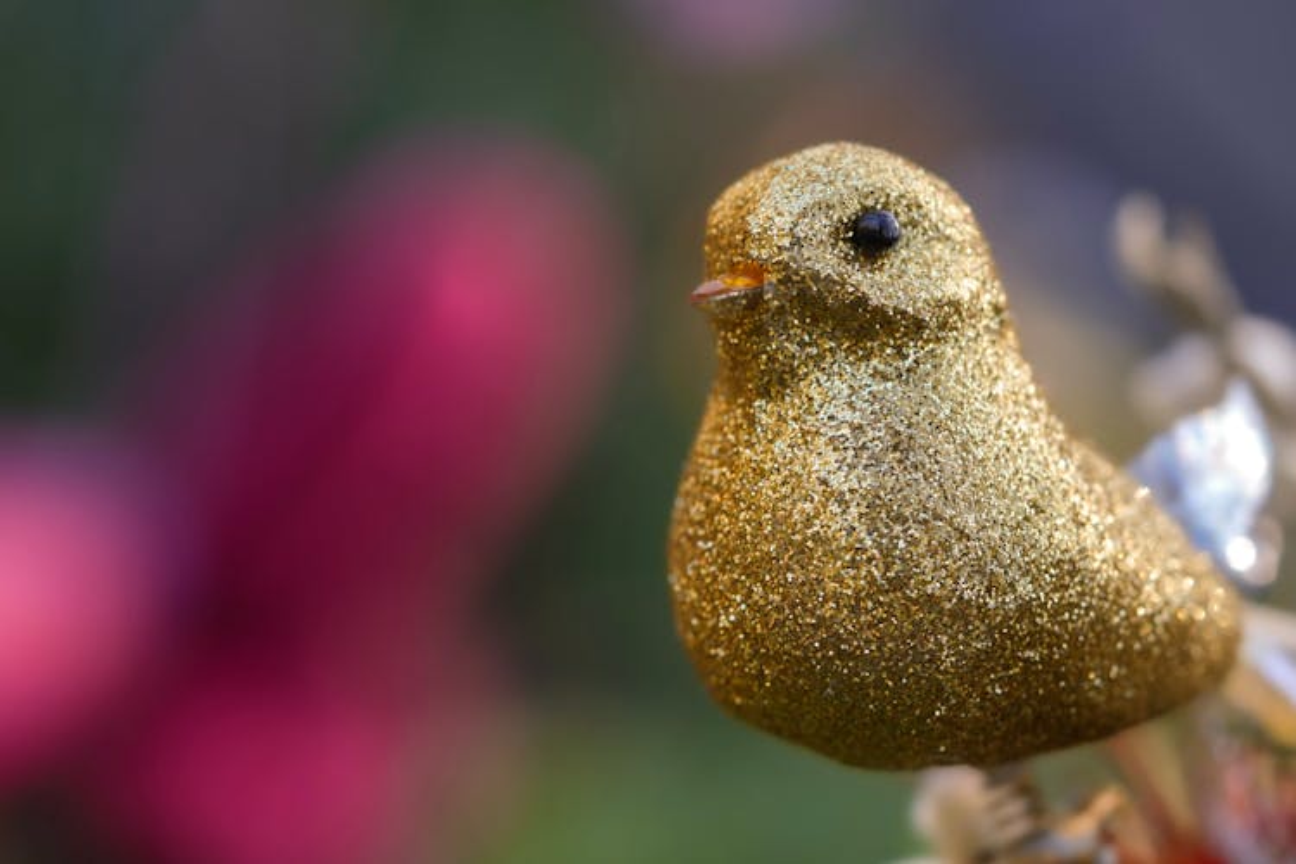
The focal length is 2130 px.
So how far away from us is the golden bird figurine near (913, 496) in this picture?
A. 0.053m
B. 0.131m
C. 0.206m
D. 0.083m
B. 0.131m
Along the viewing direction, how far away is the point at (800, 705)?
A. 0.232m
B. 0.134m
C. 0.045m
D. 0.077m
B. 0.134m
Give me the range from the camera to the point at (807, 667).
A. 0.233m
B. 0.133m
C. 0.075m
B. 0.133m
distance from camera to the point at (833, 166)?
A. 0.542m
B. 0.340m
C. 0.133m
D. 0.213m
C. 0.133m
What's the distance to the point at (728, 595) from the camera position?
A. 0.270m
B. 0.136m
C. 0.068m
D. 0.034m
B. 0.136m
how far away is the golden bird figurine near (913, 496) from the point at (728, 595)
(in meters)
0.014m
Taking depth into account, what's the distance between the point at (807, 667) and the point at (833, 166)?
A. 0.021m
B. 0.031m
C. 0.048m
D. 0.073m
B. 0.031m
